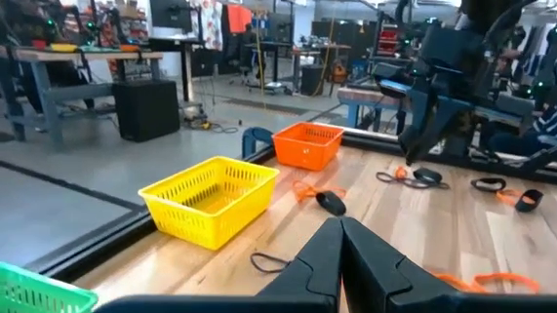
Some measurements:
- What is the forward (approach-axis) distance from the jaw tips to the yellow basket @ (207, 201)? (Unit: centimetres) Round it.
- 33 cm
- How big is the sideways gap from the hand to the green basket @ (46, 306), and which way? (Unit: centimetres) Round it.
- left: 21 cm
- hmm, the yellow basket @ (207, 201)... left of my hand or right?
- left
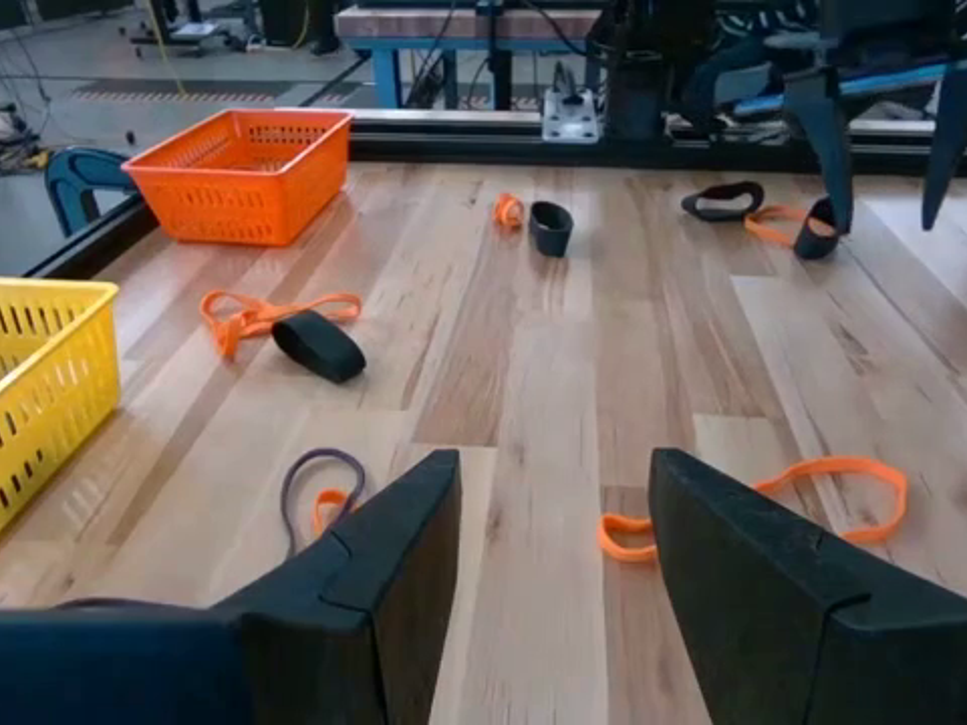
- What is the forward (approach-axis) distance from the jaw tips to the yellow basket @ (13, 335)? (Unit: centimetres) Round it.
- 19 cm
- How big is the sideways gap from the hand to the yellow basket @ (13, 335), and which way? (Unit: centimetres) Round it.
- left: 24 cm
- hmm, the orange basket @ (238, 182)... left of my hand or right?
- left
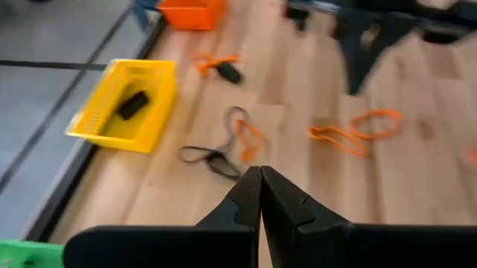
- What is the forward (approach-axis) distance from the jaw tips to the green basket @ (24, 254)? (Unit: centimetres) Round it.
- 11 cm
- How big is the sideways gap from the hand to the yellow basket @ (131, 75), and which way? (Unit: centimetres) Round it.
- left: 20 cm
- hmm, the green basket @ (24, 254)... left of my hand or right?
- left
